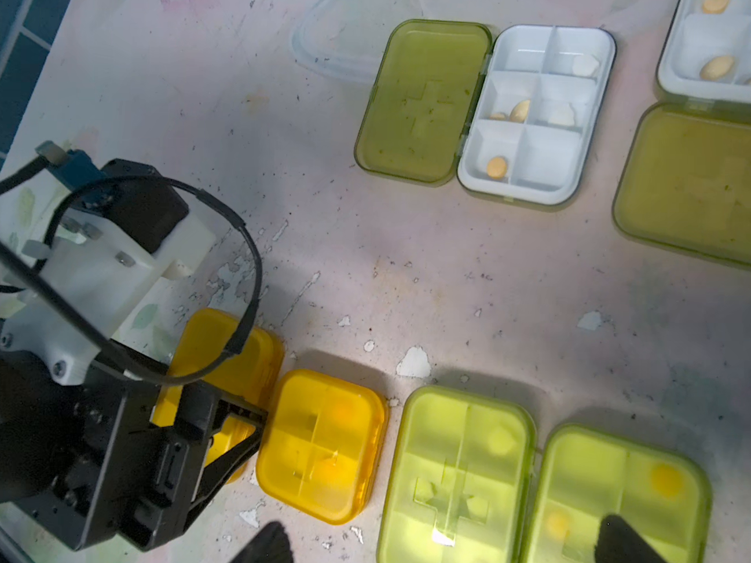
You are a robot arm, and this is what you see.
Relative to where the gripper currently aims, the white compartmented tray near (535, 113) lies 5.6 cm to the right and 8.2 cm up.
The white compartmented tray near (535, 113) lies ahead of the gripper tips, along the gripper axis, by 18.0 cm.
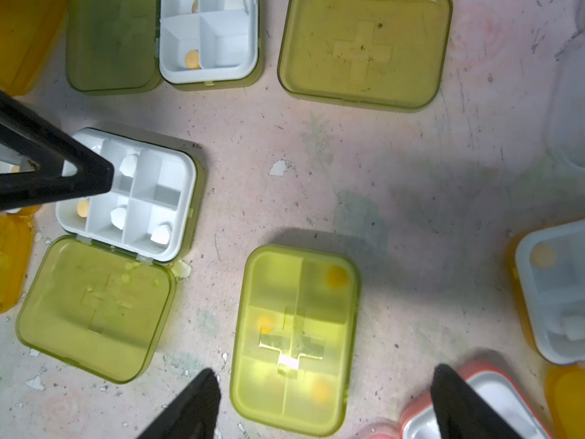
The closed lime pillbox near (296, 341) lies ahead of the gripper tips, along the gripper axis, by 4.7 cm.
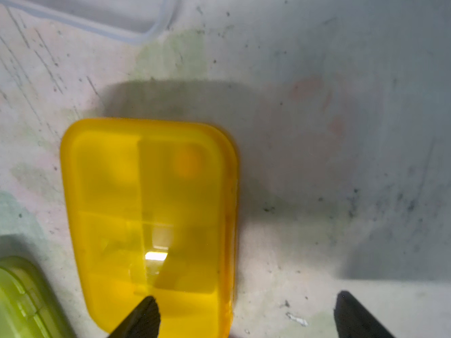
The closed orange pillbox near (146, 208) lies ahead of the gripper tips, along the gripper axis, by 1.3 cm.
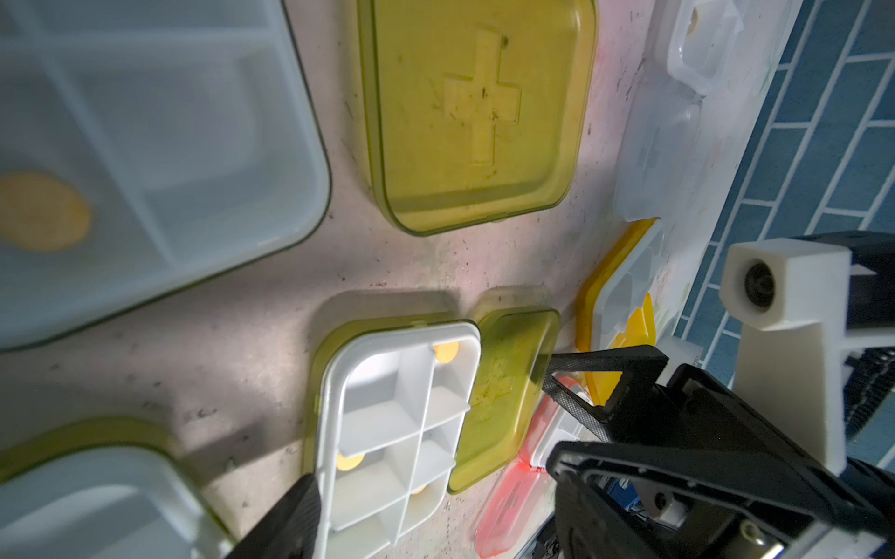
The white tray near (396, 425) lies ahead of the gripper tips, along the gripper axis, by 1.9 cm.
